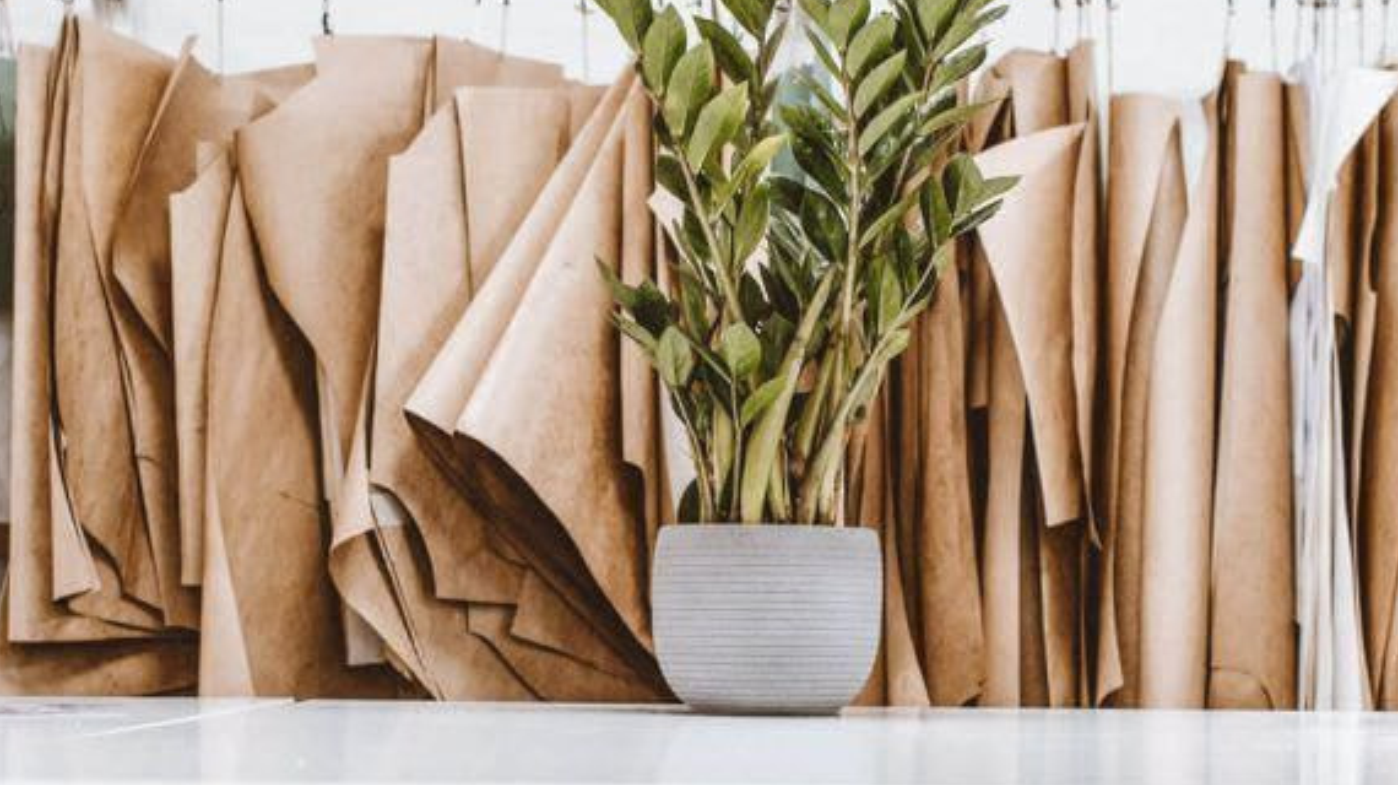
The photo places the gray ceramic planter near [763, 616] at a depth of 1.6 m.
The surface at [940, 513] sits 2.1 m from the camera.
For the surface at [803, 293] versus the surface at [1055, 678], closer to the camera is the surface at [803, 293].
The gray ceramic planter near [763, 616] and the potted plant near [793, 288] sit about 0.3 m from each other.
The potted plant near [793, 288] appears at a camera distance of 1.7 m.
